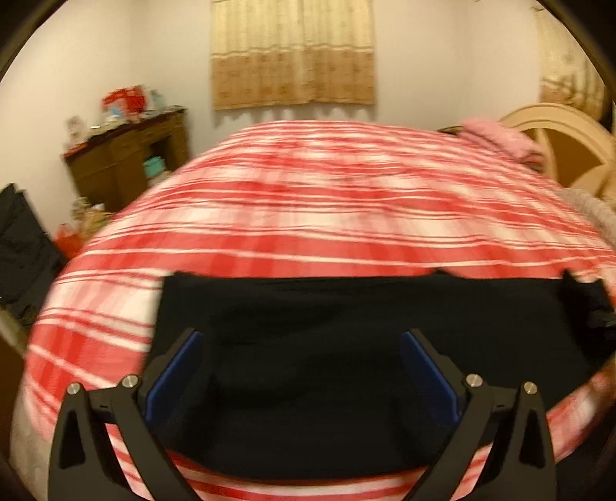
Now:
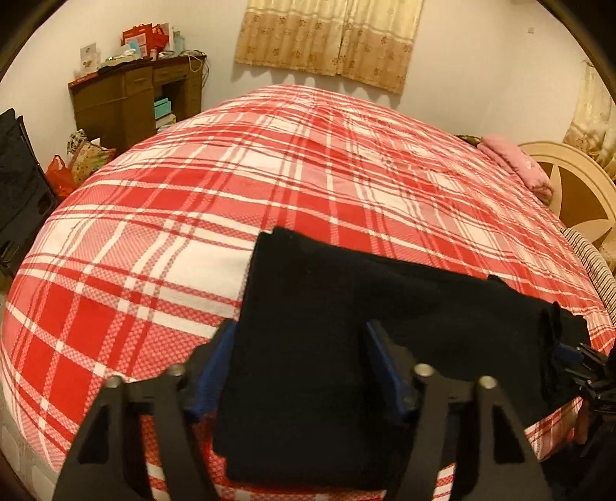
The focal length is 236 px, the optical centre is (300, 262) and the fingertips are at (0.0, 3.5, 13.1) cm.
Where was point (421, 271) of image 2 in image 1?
[311, 284]
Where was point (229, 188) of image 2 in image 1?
[171, 244]
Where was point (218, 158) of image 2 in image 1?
[169, 219]
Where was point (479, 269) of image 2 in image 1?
[422, 264]
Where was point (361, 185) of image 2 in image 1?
[295, 212]
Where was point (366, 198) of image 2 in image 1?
[296, 224]
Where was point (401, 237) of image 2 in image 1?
[323, 254]
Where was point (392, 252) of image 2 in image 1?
[308, 271]
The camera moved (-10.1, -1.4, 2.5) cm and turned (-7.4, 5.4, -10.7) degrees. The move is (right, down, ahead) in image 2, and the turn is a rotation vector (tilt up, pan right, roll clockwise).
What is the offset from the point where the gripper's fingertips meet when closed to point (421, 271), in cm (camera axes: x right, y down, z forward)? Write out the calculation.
Same point in image 1: (311, 284)
Lens distortion: too large to triangulate
Depth ≈ 16.6 cm
Right of the camera ≈ 9.4 cm
Down from the camera ≈ 0.6 cm
From the fingertips = (right, down, depth) − fingertips = (9.4, 0.6, 16.6) − (0.0, 3.5, 13.1) = (9.4, -2.9, 3.5) cm
Between the fingers? no
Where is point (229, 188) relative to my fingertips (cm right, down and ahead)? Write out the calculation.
Same point in image 1: (171, 244)
Lens distortion: too large to triangulate
Depth ≈ 20.1 cm
Right of the camera ≈ -6.5 cm
Down from the camera ≈ -6.8 cm
From the fingertips = (right, down, depth) − fingertips = (-6.5, -6.8, 20.1) − (0.0, 3.5, 13.1) = (-6.5, -10.3, 7.0) cm
Between the fingers? no
